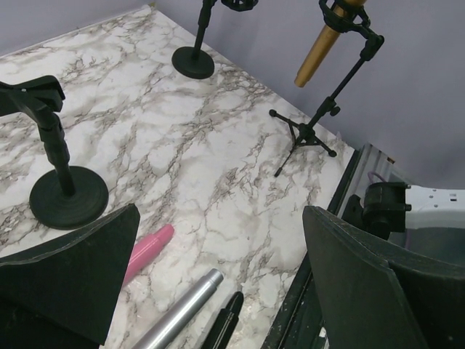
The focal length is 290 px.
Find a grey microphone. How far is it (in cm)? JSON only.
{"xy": [182, 313], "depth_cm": 39.0}
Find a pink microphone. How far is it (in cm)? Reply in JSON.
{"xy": [149, 247], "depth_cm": 42.5}
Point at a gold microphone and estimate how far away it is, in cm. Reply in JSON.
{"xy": [328, 35], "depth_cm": 50.7}
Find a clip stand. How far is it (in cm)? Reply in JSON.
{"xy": [341, 25], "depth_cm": 46.9}
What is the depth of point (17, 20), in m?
0.551
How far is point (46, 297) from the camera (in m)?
0.075
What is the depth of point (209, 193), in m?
0.542
